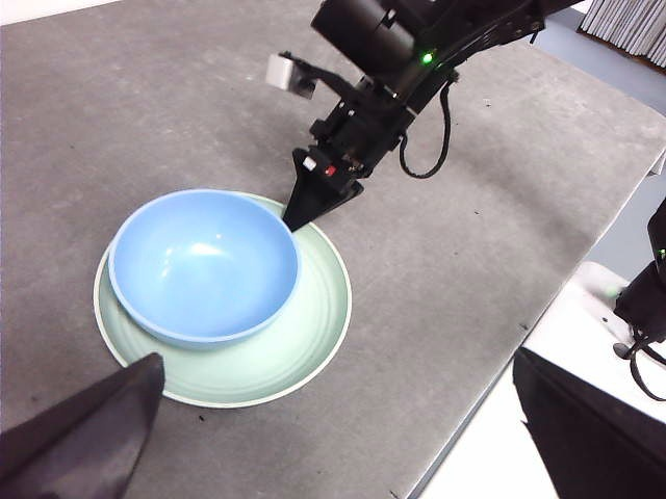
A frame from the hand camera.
How far apart are the spot at (403,250) and the plate located at (311,322) in real space, point to point? Measure in centimetres. Leave out the unit.
Answer:
15
what is distance of the plate located at (311,322) to the camera
Measure in centimetres. Leave out the unit.
Answer:
43
Which is the closer of the two, the bowl located at (203,264) or the spot at (384,44)?
Answer:
spot at (384,44)
What distance is the spot at (58,285) from the camera at? Measure in centimetres. Leave out the unit.
Answer:
42
Compute the norm of the vector from the bowl located at (203,264) to the spot at (58,285). Measure in centimetres. Leave out the unit.
Answer:
12
Tell me how far into the scene the spot at (336,284) sits, measured from the camera. Measure in centimetres. Leave out the unit.
Answer:
46
